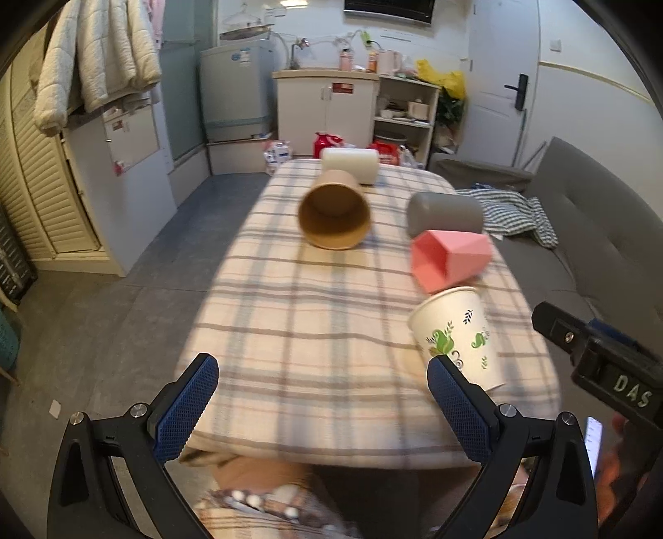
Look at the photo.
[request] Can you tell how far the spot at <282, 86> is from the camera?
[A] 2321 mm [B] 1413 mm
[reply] B
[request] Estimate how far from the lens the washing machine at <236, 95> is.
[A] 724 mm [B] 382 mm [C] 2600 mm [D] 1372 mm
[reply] D
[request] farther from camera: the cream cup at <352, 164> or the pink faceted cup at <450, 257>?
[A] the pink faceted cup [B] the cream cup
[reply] B
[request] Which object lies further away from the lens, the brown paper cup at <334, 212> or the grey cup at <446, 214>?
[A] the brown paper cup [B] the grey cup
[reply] A
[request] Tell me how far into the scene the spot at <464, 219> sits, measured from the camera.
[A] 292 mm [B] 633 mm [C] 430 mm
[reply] A
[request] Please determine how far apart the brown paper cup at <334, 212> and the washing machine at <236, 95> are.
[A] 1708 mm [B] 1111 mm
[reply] A
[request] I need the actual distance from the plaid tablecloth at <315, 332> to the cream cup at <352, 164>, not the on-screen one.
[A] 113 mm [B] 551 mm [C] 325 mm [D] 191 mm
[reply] C
